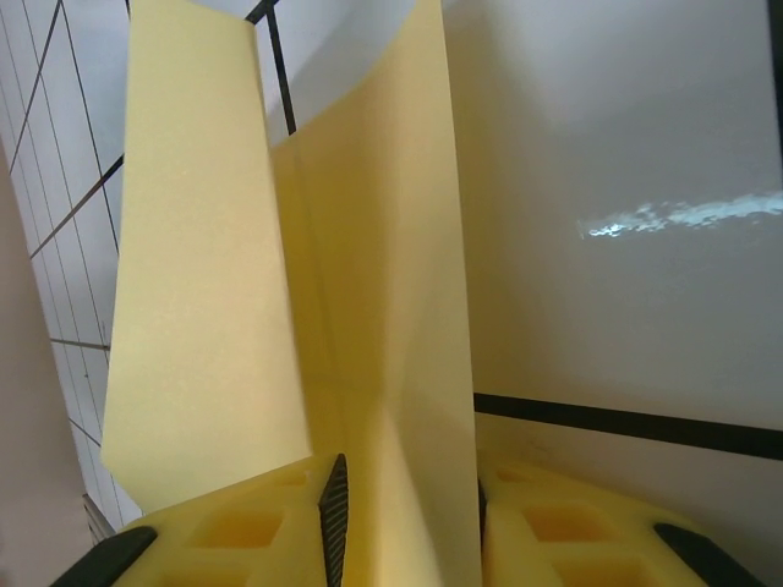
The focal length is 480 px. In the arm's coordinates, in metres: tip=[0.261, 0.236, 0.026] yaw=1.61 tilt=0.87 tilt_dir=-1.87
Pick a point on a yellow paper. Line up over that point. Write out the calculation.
Yellow paper: at (367, 306)
Where the gripper would land: (406, 474)
Error right in the picture ≈ -0.018 m
Error up in the picture ≈ 0.030 m
Picture right, in the arm's axes = (cos(yaw), sin(yaw)) = (cos(1.61), sin(1.61)) = (-0.039, 0.999)
Picture up, in the arm's axes = (-sin(yaw), cos(yaw)) = (-0.999, -0.039)
Move = error right × picture right + error up × picture up = -0.018 × (-0.039, 0.999) + 0.030 × (-0.999, -0.039) = (-0.029, -0.019) m
Goal = tip + move = (0.261, 0.236) + (-0.029, -0.019) = (0.232, 0.217) m
Distance to move = √((-0.029)² + (-0.019)²) = 0.035 m
Lined up before moving (within 0.02 m)? 0.035 ≥ 0.02, so no
